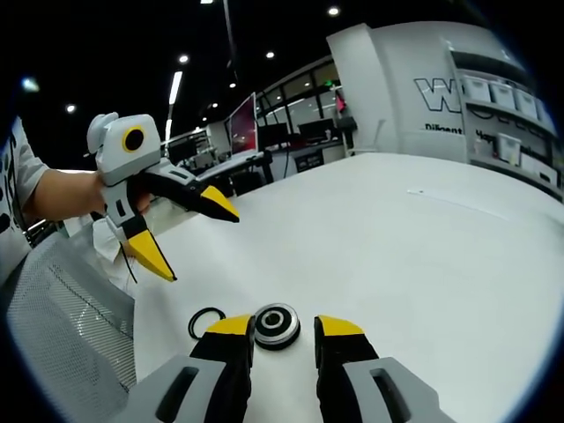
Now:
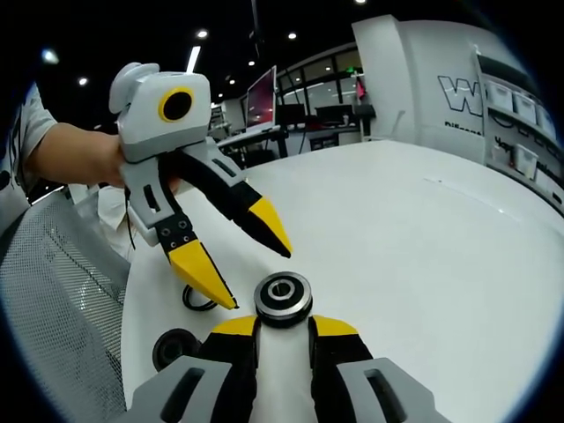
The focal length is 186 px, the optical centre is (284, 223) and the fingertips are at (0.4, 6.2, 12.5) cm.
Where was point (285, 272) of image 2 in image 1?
[275, 304]
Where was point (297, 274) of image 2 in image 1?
[285, 304]
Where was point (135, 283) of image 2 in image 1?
[141, 317]
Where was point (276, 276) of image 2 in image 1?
[267, 307]
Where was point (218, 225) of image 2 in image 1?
[207, 253]
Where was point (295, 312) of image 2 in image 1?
[285, 337]
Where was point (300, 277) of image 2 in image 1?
[288, 307]
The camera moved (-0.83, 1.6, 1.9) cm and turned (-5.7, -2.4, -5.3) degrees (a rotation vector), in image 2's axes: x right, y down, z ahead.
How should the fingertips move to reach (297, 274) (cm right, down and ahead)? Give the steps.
In image 1: (285, 304)
Lens distortion: small
With the camera's turn undone = (285, 304) rotated by (5.7, 2.4, 5.3) degrees = (286, 283)
Parallax in x = 286 - 297 = -11 px
Pixels from centre = 286 - 284 = 2 px
Depth = (focal length × move right - pixels from centre × move ahead) / parallax = (186 × (-0.83) - 2 × 1.9) / (-11) = (-154.38 - 3.8) / (-11) = -158.18 / (-11) = 14.4 cm
Right of the camera ≈ 1.0 cm
Down from the camera ≈ 4.1 cm
From the fingertips = (right, down, depth) - fingertips = (1.0, 4.1, 14.4) - (0.4, 6.2, 12.5) = (0.6, -2.1, 1.9) cm
Would the fingertips close on that exact spot? no
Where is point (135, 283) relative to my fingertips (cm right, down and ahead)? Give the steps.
In image 1: (141, 317)
Lens distortion: too large to triangulate
Depth by eye ≈ 17.3 cm
Right of the camera ≈ -19.2 cm
Down from the camera ≈ 7.7 cm
From the fingertips = (right, down, depth) - fingertips = (-19.2, 7.7, 17.3) - (0.4, 6.2, 12.5) = (-19.6, 1.5, 4.8) cm
Would the fingertips close on that exact spot? no
